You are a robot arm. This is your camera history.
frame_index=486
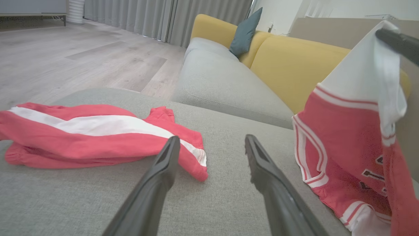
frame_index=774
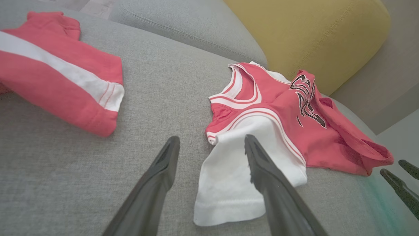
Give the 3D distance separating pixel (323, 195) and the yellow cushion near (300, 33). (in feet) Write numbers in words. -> two feet
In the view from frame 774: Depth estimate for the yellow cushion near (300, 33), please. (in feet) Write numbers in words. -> two feet
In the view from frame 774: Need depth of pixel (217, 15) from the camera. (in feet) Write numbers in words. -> two feet
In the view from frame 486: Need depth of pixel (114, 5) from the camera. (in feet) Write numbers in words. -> ten feet
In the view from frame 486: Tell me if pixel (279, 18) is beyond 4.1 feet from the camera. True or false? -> true
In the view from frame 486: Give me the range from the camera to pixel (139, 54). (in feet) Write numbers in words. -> seven feet
